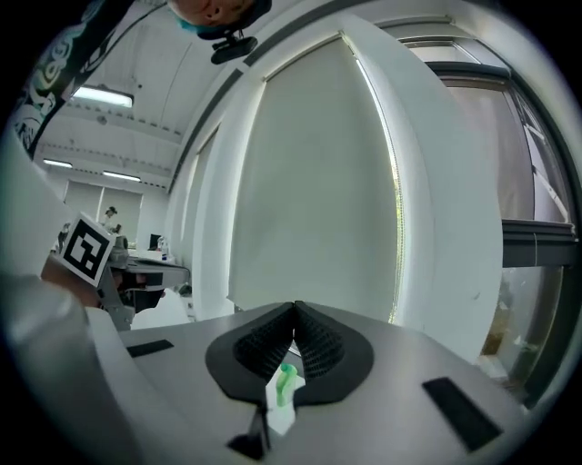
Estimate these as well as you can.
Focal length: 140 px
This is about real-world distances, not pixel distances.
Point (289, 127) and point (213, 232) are 0.69 m apart.
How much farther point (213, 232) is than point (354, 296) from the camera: 0.37 m.
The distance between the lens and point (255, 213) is 0.65 m.
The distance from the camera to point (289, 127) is 0.58 m.
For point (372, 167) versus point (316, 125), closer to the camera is point (372, 167).
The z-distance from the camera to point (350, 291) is 0.35 m.
